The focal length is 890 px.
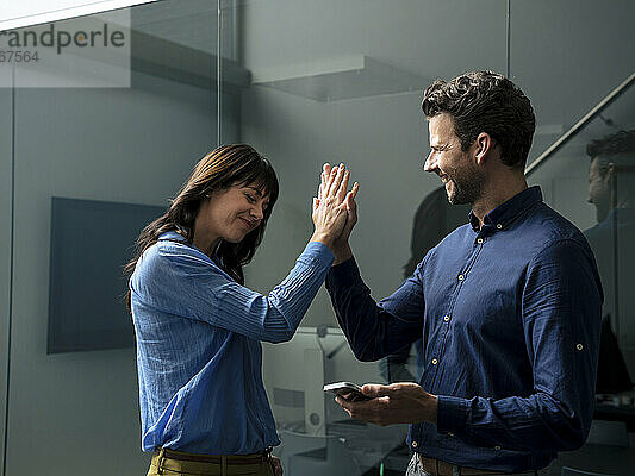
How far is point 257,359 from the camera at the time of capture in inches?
87.9

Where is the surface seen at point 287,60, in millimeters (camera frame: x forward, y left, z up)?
(3280, 110, 660)

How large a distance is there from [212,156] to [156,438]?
2.33 ft

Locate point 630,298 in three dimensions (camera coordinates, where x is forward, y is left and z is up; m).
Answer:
(2.49, -0.88, -0.17)

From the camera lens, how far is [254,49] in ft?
11.1

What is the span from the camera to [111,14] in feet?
12.2

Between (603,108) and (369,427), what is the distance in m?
1.27

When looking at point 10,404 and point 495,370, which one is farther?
point 10,404

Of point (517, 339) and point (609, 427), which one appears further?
point (609, 427)

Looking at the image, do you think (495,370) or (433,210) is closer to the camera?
(495,370)

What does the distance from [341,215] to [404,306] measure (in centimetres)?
27

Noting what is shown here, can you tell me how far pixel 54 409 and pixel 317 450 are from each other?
1289mm

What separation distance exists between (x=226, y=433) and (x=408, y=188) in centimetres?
114

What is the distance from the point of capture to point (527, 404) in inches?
67.9

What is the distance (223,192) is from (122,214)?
1569mm

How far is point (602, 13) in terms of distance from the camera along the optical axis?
8.43 feet

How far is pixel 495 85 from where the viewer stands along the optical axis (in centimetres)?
191

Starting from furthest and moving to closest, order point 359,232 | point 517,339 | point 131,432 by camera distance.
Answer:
1. point 131,432
2. point 359,232
3. point 517,339

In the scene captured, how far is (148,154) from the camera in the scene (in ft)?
11.9

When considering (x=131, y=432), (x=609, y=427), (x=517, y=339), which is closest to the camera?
(x=517, y=339)

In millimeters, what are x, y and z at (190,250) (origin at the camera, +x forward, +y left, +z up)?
(2093, 302, -30)

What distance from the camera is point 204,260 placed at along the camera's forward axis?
2.09 m

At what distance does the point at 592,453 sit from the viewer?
252 centimetres
